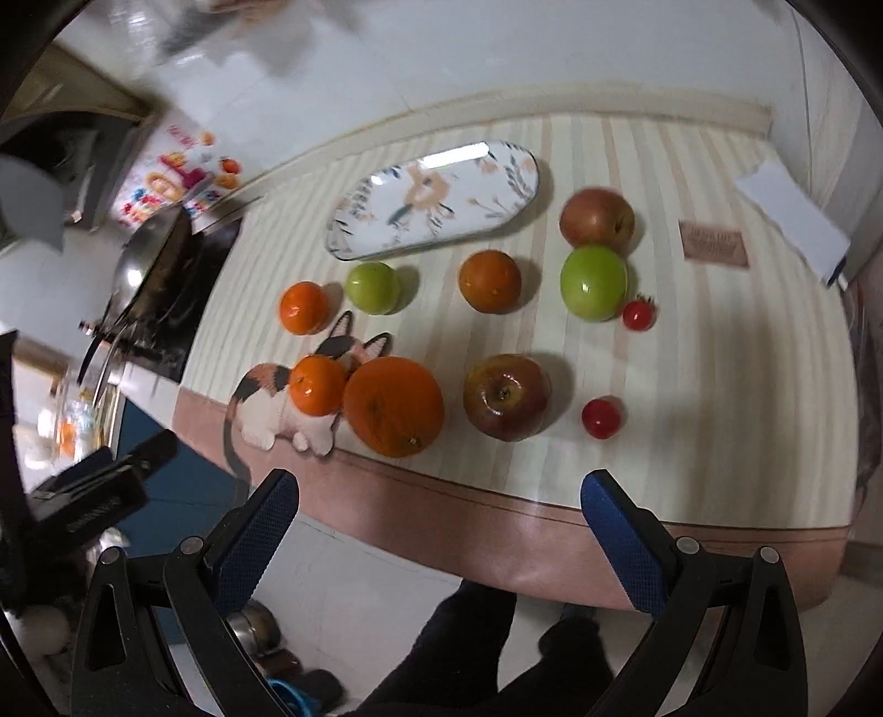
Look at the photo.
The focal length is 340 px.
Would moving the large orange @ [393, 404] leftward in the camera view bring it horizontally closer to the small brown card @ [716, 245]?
no
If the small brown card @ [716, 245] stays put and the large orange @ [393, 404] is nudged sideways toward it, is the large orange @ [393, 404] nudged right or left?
right
